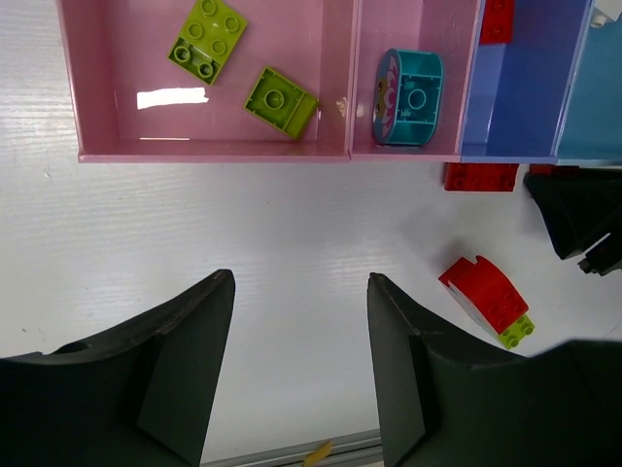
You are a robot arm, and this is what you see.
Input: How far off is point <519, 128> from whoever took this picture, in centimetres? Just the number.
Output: 28.7
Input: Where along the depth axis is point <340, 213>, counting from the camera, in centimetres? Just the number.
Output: 31.9
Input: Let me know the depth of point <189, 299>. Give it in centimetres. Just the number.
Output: 11.0
